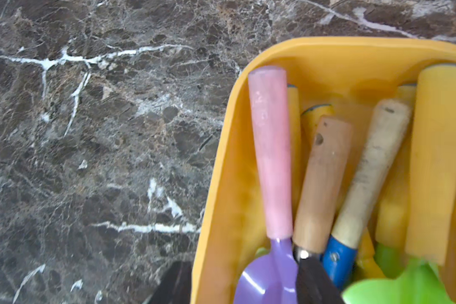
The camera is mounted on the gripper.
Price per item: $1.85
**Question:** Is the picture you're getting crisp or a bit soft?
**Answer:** A bit soft

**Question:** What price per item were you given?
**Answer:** $1.85

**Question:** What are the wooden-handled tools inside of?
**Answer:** A yellow container

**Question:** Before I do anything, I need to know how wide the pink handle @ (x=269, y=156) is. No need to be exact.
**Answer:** 2 cm

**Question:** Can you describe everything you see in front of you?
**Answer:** I see a yellow plastic container holding several tools with handles in pink, wood and yellow, along with some purple, blue and green parts. It rests on a dark brown-grey marbled surface with white veins. Dark shapes that look like my gripper's fingers show at the bottom edge.

